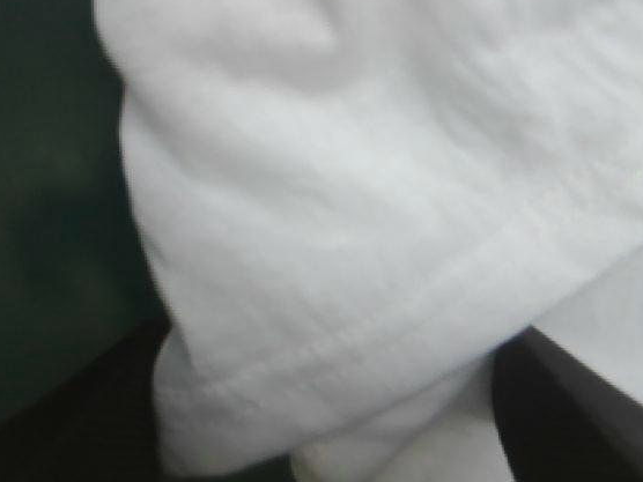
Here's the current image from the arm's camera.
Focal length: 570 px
Prompt: In this picture, how far from the camera is point <120, 303> in cm?
Response: 12.0 cm.

Prompt: Measured from the camera, is point <443, 430> farther than point <222, 326>?
Response: Yes.

Prompt: Depth of point <396, 228> from the viewer in cm?
Response: 10.5 cm.

